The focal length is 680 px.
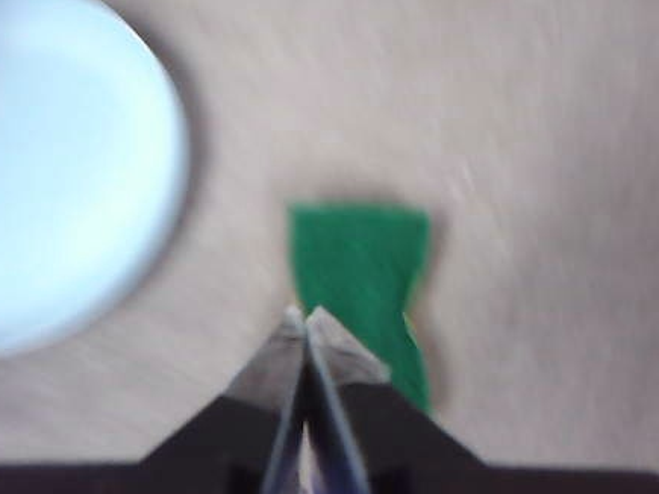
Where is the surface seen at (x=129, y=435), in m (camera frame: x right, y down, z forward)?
(-0.097, 0.092, 0.337)

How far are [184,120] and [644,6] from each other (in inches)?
10.46

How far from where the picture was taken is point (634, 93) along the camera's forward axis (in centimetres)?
37.0

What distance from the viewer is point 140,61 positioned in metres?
0.362

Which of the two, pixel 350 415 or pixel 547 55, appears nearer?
pixel 350 415

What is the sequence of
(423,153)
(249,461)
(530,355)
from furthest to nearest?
(423,153)
(530,355)
(249,461)

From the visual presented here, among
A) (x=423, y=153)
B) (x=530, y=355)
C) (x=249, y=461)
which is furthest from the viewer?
(x=423, y=153)

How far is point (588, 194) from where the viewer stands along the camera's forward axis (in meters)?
0.358

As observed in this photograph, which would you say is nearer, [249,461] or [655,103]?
[249,461]

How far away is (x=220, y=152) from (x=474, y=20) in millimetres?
163

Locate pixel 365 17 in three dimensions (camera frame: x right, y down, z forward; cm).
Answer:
(2.1, -13.3, 38.8)

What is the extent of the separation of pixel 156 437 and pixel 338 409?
0.266m

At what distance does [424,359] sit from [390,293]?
4.6 centimetres

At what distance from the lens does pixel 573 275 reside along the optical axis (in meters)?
0.348

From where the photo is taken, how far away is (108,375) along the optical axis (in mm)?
345

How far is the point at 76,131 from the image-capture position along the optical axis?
37.0 cm

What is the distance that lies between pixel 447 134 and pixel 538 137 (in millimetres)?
48

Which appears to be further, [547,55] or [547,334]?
[547,55]

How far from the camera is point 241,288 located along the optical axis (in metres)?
0.353

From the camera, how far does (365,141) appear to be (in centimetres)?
36.9

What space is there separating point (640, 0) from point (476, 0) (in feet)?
0.296

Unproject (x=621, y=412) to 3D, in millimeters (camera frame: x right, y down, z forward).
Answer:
(137, 77, 333)

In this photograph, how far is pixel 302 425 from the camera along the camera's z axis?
116 mm
